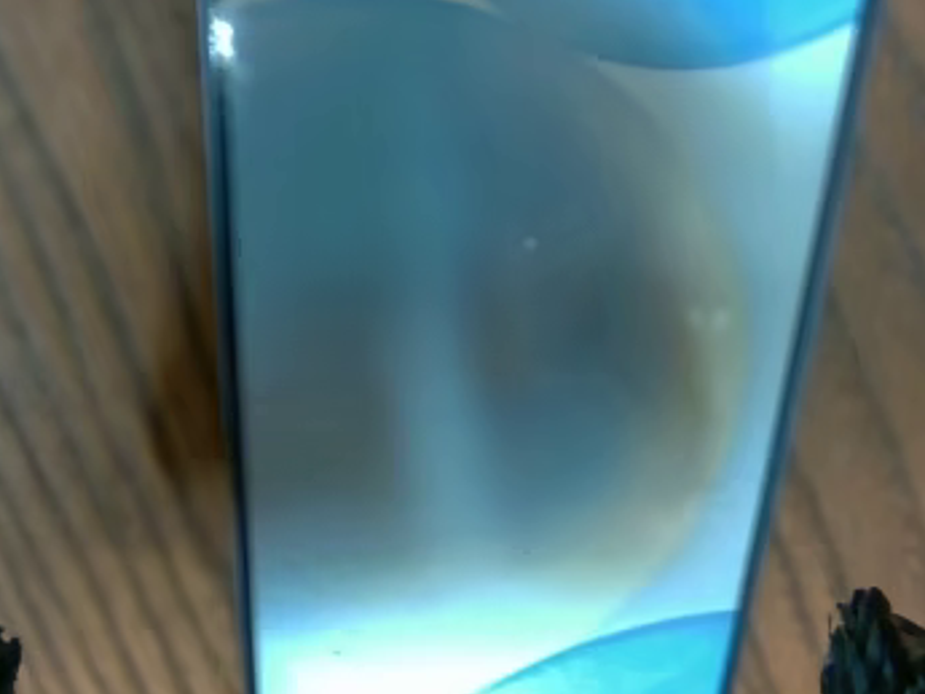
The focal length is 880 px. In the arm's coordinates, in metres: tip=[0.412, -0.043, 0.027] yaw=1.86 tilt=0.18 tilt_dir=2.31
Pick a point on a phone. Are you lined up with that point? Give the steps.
Phone: at (537, 44)
Where the gripper would land: (395, 533)
Error right in the picture ≈ 0.015 m
Error up in the picture ≈ 0.062 m
Picture right, in the arm's axes = (cos(yaw), sin(yaw)) = (cos(1.86), sin(1.86)) = (-0.285, 0.958)
Picture up, in the arm's axes = (-sin(yaw), cos(yaw)) = (-0.958, -0.285)
Move = error right * picture right + error up * picture up = 0.015 * (-0.285, 0.958) + 0.062 * (-0.958, -0.285) = (-0.064, -0.003) m
Target = tip + move = (0.412, -0.043) + (-0.064, -0.003) = (0.348, -0.046) m
Distance to move = sqrt((-0.064)^2 + (-0.003)^2) = 0.064 m
Lined up (within 0.02 m)? 0.064 >= 0.02, so no
